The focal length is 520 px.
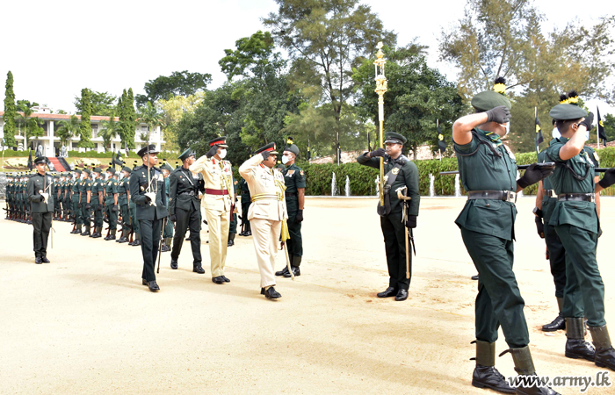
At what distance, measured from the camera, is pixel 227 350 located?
4.61 metres

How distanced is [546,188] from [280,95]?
4258 centimetres

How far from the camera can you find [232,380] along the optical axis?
388cm

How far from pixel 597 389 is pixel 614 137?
54.2 metres

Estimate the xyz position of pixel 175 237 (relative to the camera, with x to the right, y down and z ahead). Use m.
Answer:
(-2.38, 0.72, 9.34)

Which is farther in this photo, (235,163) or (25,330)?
(235,163)

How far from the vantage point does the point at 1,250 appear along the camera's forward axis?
39.6 feet

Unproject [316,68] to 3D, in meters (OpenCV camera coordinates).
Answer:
(0.78, -10.88, 43.94)

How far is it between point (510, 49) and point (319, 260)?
34843 millimetres

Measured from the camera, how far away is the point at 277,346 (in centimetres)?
471

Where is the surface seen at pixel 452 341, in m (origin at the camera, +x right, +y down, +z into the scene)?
(1.34, 1.33, 4.78)

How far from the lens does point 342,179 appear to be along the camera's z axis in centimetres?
3616

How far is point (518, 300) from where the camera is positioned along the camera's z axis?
11.7 feet

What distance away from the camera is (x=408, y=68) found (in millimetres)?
35469

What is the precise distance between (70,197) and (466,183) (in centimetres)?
1762

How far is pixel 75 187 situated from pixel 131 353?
44.8 feet

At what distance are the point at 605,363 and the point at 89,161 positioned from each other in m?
76.2

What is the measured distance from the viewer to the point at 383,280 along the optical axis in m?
7.88

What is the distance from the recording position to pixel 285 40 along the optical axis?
4584cm

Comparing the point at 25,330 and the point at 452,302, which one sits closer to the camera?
the point at 25,330

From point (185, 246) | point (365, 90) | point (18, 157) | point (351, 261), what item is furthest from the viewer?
point (18, 157)

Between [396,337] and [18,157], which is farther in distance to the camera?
[18,157]

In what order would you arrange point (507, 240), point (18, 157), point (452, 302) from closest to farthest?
point (507, 240), point (452, 302), point (18, 157)
